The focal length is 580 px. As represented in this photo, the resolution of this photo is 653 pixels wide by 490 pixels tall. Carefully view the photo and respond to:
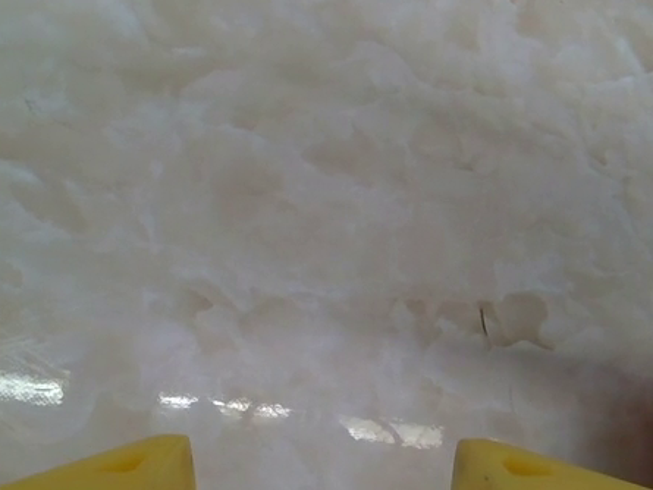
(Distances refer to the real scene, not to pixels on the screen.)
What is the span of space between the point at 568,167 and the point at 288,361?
0.181 metres

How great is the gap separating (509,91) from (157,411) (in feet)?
0.751

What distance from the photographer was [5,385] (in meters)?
0.196

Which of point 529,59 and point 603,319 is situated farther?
point 529,59

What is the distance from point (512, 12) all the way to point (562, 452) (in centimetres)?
22.7

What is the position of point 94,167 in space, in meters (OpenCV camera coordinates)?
(-0.090, -0.030, 0.222)

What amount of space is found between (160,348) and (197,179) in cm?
6.9

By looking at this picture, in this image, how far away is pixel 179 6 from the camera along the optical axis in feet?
0.817

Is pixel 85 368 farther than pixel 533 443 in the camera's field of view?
No

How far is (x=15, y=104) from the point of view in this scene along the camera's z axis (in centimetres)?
21.8

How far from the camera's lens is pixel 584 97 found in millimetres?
317

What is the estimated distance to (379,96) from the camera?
0.272 metres

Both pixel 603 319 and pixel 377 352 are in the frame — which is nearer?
pixel 377 352

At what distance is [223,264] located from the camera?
231mm

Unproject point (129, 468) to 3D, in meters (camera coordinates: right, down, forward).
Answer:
(-0.027, 0.031, 0.078)

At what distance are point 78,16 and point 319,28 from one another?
0.104 m

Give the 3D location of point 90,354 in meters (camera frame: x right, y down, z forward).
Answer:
(-0.086, 0.040, 0.207)

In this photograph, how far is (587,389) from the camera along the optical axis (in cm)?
27.6

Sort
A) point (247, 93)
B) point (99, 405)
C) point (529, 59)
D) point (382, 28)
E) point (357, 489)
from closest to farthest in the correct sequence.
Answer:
point (99, 405), point (357, 489), point (247, 93), point (382, 28), point (529, 59)

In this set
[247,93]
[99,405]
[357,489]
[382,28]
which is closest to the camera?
[99,405]

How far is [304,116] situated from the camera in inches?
10.12

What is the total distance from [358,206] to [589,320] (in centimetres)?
13.1

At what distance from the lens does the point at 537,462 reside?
80 millimetres
